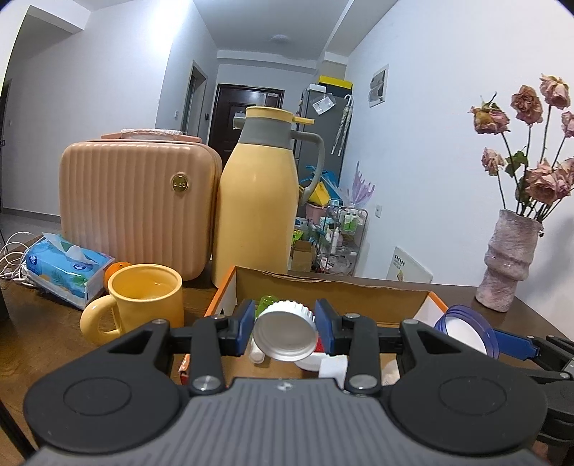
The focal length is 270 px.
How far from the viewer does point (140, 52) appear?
6.351 feet

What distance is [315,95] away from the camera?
2.66 m

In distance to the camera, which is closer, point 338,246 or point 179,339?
point 179,339

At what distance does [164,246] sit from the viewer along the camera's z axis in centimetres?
40.5

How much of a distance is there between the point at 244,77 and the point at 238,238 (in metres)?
4.58

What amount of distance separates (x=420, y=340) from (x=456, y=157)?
4.096 ft

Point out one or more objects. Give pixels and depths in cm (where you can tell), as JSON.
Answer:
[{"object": "white ribbed cap", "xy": [286, 334], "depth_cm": 15.3}, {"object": "yellow mug", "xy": [143, 299]}, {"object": "open cardboard box", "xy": [333, 287], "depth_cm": 39.9}]

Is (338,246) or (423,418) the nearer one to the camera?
(423,418)

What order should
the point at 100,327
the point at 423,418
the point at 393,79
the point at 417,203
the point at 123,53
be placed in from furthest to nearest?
the point at 123,53, the point at 393,79, the point at 417,203, the point at 100,327, the point at 423,418

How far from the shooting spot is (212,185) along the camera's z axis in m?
0.40

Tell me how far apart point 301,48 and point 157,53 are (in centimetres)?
224.1

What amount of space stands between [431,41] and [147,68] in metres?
2.48

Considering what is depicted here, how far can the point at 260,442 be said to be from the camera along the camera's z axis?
0.132 ft

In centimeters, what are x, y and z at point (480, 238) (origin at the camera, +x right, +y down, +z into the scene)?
(75.1, -0.2, 83.7)

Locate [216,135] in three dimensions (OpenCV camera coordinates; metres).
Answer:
(-1.199, -1.799, 4.307)

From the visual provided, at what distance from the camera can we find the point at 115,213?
377mm

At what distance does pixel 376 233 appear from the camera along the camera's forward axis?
1834mm

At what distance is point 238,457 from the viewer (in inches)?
1.41
